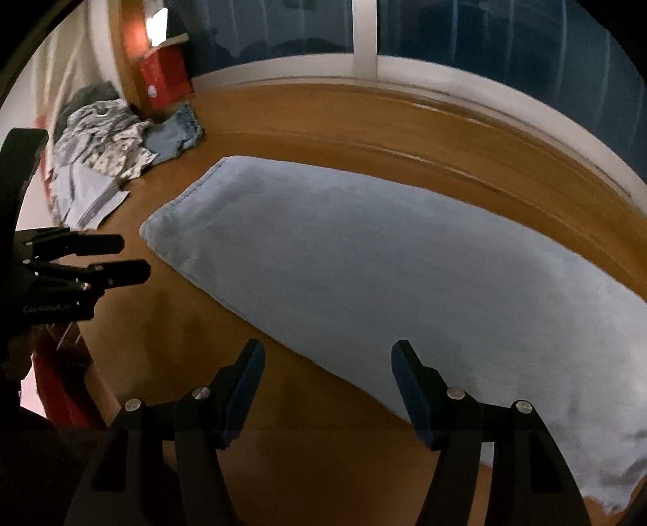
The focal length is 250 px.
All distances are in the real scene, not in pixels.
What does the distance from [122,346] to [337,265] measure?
25.0 cm

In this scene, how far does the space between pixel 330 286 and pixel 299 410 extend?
10.6cm

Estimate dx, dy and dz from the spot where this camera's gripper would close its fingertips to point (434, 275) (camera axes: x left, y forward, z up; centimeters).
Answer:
(-10.1, 7.9, 3.3)

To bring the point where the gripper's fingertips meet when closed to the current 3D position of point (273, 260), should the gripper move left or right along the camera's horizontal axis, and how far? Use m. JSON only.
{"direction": "left", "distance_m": 0.048}

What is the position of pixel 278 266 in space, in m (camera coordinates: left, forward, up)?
(0.041, 0.229, 0.004)

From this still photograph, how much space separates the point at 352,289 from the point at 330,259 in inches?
1.46

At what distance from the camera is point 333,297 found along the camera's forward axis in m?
0.207

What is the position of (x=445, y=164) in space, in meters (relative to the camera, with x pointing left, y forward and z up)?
(-0.175, 0.298, 0.153)

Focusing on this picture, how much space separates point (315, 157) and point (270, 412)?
1.076 ft

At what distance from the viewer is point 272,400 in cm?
16.6

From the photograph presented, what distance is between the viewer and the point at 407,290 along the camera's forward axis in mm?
204

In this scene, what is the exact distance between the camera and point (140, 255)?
0.275 m

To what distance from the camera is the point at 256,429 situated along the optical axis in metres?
0.152

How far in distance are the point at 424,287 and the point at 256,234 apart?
17.6 cm

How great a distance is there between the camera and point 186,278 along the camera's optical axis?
240 millimetres

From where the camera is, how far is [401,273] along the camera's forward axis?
0.702ft

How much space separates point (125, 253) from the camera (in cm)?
28.3

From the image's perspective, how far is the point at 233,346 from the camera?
0.193m

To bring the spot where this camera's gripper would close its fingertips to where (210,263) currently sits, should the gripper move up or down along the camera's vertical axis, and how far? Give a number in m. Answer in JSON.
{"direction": "up", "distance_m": 0.045}

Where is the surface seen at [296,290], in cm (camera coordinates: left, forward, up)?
(2.3, 21.4, -1.6)

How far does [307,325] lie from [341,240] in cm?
9.1

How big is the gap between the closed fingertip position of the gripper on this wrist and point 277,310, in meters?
0.086
